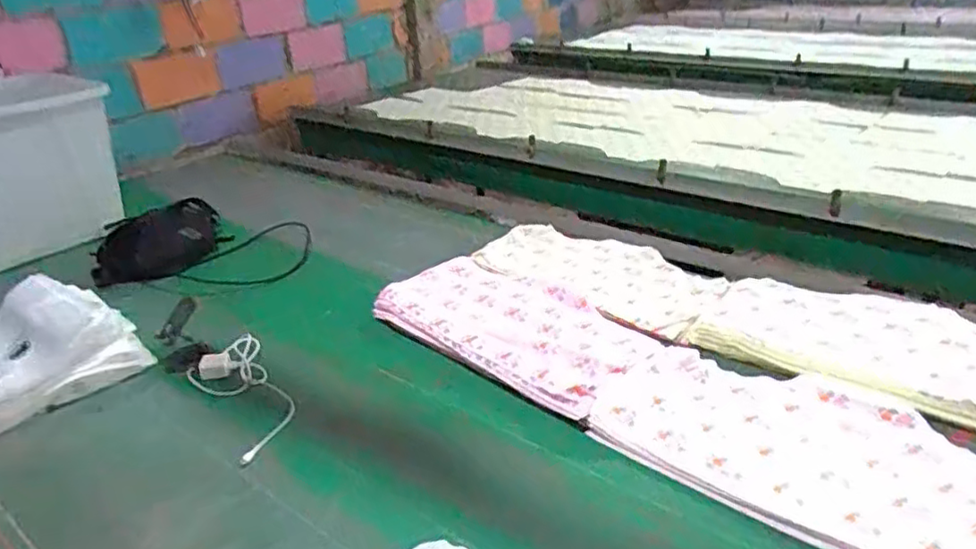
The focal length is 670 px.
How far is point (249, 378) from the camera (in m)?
0.989
